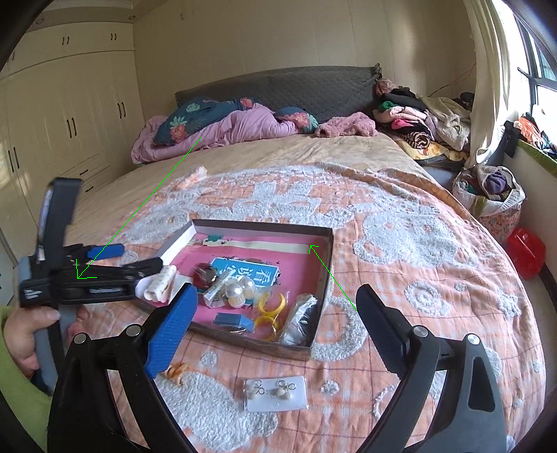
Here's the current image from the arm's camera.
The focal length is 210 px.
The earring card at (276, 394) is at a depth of 0.17 m.
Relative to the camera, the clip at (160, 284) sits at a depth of 0.28 m.
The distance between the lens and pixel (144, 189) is 0.86 m.
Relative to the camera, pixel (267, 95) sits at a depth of 1.73 m.
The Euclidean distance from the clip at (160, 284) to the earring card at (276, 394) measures 0.23 m.
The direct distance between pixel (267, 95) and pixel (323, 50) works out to 0.78 m.
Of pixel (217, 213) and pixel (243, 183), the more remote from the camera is pixel (243, 183).
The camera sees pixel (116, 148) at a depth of 1.92 m.
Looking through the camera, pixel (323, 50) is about 1.53 m away.
